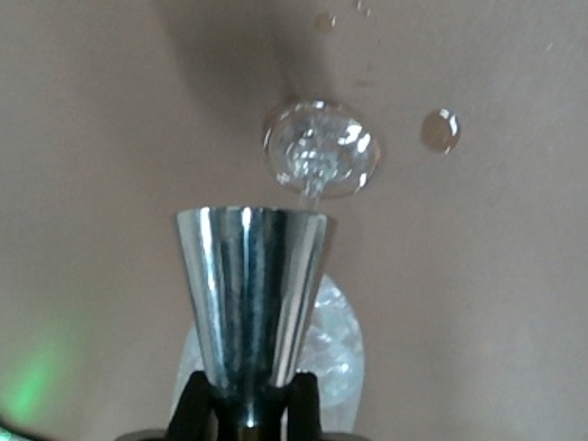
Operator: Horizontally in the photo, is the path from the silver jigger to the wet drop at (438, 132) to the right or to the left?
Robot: right
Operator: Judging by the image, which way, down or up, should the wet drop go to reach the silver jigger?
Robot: down
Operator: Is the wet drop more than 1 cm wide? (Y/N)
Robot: Y
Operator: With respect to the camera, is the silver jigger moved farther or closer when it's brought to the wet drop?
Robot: farther
